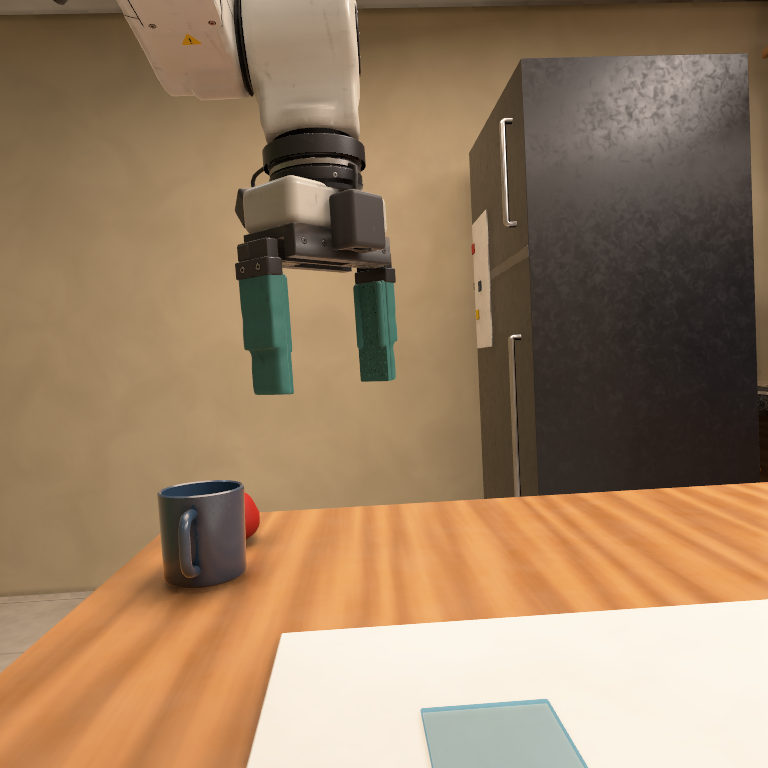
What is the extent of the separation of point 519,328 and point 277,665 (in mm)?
2056

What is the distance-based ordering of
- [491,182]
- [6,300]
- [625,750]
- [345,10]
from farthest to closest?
[6,300]
[491,182]
[345,10]
[625,750]

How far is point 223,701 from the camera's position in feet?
1.350

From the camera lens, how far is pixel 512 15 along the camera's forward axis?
3.288 meters

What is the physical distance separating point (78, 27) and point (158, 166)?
31.78 inches

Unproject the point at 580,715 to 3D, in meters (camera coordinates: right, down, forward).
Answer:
(0.117, 0.198, 0.367)

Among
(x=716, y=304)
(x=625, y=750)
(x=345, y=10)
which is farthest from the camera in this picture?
(x=716, y=304)

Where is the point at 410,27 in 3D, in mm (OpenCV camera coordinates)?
(140, -1887, 3261)

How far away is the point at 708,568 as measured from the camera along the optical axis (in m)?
0.618

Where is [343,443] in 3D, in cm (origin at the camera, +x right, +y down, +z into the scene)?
(-21.7, 31.9, 330.5)

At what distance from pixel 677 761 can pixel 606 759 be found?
36mm

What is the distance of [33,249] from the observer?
3.192 m

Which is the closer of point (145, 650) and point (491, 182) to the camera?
point (145, 650)

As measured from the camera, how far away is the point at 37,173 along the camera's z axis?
10.441 feet

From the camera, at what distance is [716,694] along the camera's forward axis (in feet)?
1.256

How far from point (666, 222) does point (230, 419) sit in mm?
2248

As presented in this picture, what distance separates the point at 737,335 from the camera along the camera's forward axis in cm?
224.8

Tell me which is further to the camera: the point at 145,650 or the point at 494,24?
the point at 494,24

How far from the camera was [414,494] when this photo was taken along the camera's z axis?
3.333 metres

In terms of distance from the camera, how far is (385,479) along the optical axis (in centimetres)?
332.2

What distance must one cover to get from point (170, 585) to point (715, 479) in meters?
2.168

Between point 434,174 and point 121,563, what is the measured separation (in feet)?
8.702
